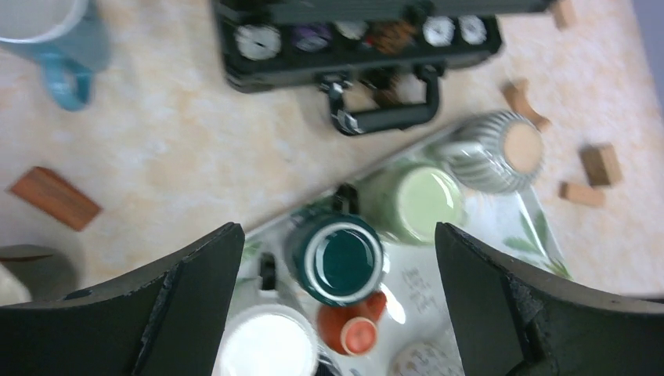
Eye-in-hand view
depth from camera for pixel (403, 65)
Roughly is fine.
37 centimetres.
Please tell me the depth of the blue mug at (55, 40) as seen from the camera. Roughly is fine.
24 centimetres.
closer to camera: pixel (551, 45) or pixel (238, 344)?
Pixel (238, 344).
Pixel (140, 34) and the blue mug at (55, 40): distance? Roughly is fine.
12 centimetres.
What depth would a depth sensor at the camera report for pixel (140, 34)? Roughly is fine.
35 centimetres.
Which is farther away in this picture, pixel (154, 58) or pixel (626, 33)?
Pixel (626, 33).
What's the range from the camera to pixel (431, 68)? Roughly is fine.
39 centimetres.
How far is pixel (626, 33) away from pixel (551, 45)? Roughly is fine.
17 centimetres.
